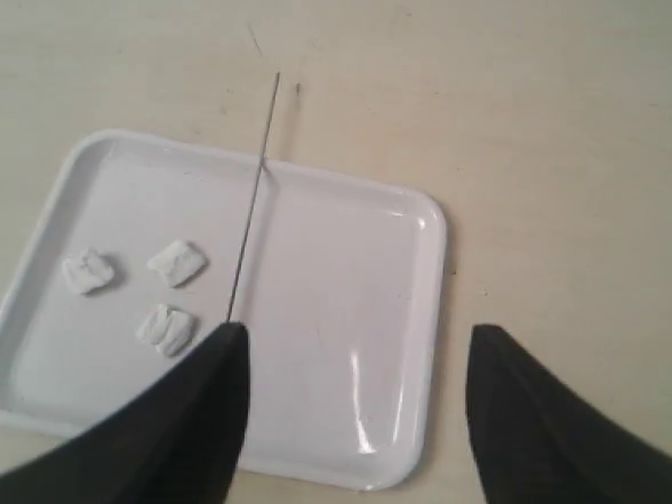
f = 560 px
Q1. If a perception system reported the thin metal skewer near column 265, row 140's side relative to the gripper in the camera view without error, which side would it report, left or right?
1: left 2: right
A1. 1

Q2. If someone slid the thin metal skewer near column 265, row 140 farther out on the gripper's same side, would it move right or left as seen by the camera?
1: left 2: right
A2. 1

